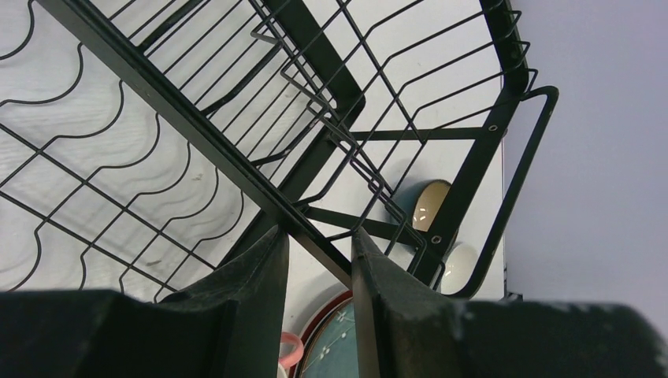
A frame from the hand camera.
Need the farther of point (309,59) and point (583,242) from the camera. point (583,242)
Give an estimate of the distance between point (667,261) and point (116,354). 90.2 centimeters
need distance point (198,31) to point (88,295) 35.8 centimeters
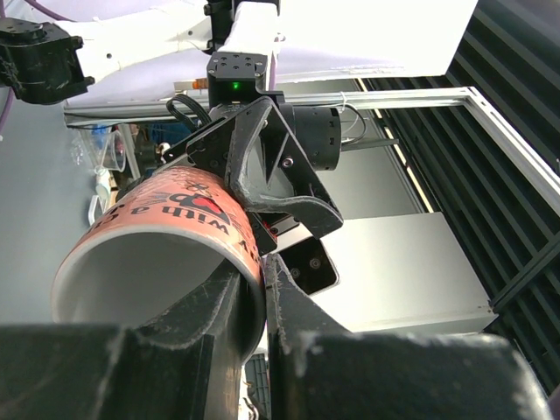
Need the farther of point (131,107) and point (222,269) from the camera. point (131,107)
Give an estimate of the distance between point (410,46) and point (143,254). 94.2 centimeters
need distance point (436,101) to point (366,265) 275.6 centimeters
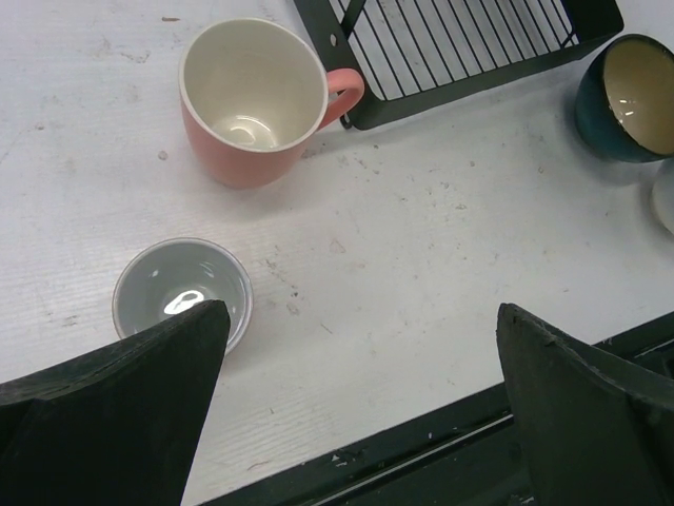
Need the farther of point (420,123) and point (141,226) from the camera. point (420,123)
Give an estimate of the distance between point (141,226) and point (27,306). 8.3 centimeters
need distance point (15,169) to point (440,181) 31.4 centimeters
